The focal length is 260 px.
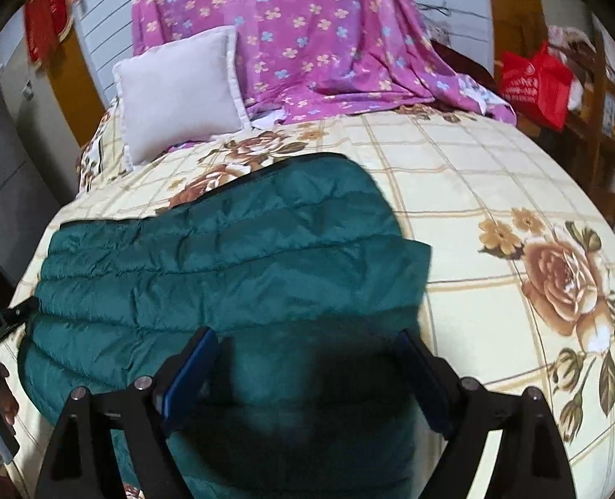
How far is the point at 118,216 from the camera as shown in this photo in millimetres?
420

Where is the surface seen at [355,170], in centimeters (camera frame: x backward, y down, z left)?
(-18.6, -6.1, -3.7)

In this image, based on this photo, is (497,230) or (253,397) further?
(497,230)

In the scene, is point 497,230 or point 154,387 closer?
point 154,387

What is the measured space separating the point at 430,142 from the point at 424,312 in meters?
0.33

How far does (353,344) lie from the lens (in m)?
0.11

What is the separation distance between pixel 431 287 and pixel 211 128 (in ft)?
2.26

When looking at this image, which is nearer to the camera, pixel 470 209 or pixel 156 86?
pixel 470 209

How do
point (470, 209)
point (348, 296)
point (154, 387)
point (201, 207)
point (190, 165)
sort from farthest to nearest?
1. point (190, 165)
2. point (470, 209)
3. point (201, 207)
4. point (348, 296)
5. point (154, 387)

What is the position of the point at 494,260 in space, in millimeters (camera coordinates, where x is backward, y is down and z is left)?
(-206, 8, -189)

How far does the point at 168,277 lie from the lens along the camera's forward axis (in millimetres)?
157

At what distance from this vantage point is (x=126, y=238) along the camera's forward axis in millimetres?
203

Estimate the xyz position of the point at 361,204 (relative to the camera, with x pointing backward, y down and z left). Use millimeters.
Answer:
(-167, -31, -36)

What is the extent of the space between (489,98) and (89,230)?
100.2cm

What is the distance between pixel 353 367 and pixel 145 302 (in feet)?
0.45

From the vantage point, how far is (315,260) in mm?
144

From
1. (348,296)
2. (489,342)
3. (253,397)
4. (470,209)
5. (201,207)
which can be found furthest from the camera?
(470,209)

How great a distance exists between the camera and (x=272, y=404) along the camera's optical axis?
9.6 centimetres

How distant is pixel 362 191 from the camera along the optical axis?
176 millimetres

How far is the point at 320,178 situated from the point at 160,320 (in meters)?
0.15

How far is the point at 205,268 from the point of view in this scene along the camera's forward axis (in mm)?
160

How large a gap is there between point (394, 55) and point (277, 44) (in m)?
0.36

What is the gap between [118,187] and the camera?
54.0 cm
